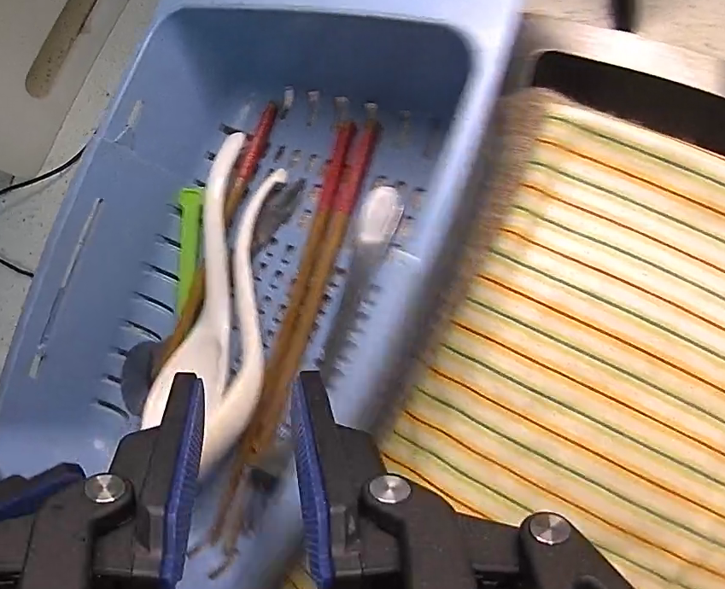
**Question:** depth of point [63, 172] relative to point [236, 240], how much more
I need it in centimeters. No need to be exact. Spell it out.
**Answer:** Eleven centimetres

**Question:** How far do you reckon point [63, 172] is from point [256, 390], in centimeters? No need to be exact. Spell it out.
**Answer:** Twenty-six centimetres

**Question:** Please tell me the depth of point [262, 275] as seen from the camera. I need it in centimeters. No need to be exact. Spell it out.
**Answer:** Twenty-six centimetres

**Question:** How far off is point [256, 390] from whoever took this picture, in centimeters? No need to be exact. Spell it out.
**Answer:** Twenty-three centimetres

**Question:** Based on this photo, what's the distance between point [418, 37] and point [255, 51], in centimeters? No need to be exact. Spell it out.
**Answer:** Ten centimetres

